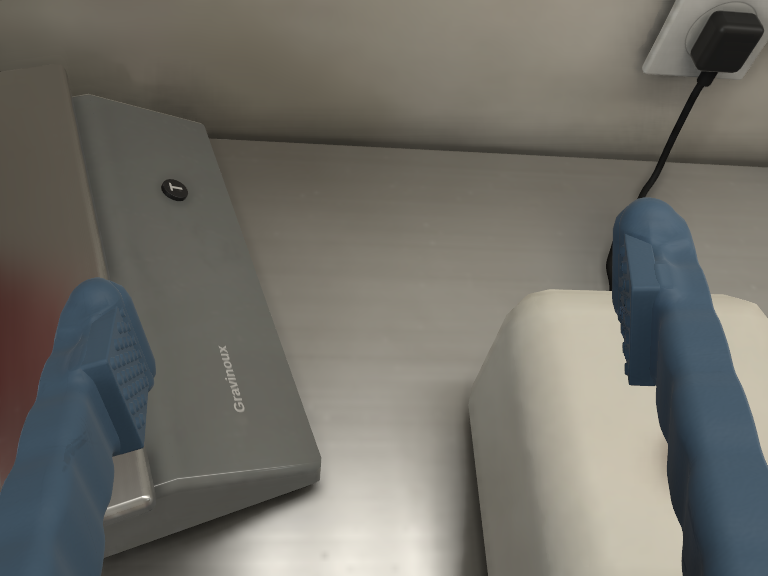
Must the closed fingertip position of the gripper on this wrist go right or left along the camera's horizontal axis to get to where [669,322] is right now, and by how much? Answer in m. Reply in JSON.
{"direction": "right", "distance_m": 0.057}

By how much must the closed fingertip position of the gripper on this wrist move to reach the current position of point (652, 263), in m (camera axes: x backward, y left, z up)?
(0.036, -0.061, 0.006)

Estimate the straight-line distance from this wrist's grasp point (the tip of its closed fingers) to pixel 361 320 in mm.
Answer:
304

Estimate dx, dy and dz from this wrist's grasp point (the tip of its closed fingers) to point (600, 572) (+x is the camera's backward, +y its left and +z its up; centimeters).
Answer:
(-8.6, -9.0, -11.4)

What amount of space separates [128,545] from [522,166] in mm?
430

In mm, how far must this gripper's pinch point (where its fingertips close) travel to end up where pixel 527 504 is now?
175

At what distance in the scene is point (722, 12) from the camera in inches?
18.41

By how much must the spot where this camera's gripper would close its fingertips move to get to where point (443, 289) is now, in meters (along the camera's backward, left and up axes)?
(-0.326, -0.049, -0.001)

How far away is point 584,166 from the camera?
596 millimetres

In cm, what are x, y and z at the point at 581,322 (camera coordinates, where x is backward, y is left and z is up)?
(-32.7, -9.9, -1.7)

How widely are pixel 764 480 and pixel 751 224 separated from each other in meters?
0.565

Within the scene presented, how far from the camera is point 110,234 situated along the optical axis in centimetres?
39.5

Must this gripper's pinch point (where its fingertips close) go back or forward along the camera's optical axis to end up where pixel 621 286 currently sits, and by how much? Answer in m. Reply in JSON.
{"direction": "back", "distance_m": 0.022}

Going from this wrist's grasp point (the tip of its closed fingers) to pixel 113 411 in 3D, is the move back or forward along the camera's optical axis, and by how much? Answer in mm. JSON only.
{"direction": "back", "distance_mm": 31}

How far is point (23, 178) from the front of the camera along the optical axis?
1.270ft

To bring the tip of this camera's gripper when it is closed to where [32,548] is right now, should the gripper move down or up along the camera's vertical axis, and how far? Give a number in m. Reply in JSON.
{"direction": "down", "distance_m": 0.038}

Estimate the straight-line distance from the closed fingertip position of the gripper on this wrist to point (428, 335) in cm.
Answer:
30.5

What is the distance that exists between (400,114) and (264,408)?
30.3 centimetres

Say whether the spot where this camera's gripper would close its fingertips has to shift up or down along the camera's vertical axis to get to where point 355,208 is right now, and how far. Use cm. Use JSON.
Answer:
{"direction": "up", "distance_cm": 6.6}

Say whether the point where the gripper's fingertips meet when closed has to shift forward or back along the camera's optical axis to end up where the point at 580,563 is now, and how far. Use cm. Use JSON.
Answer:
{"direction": "forward", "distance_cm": 9.0}
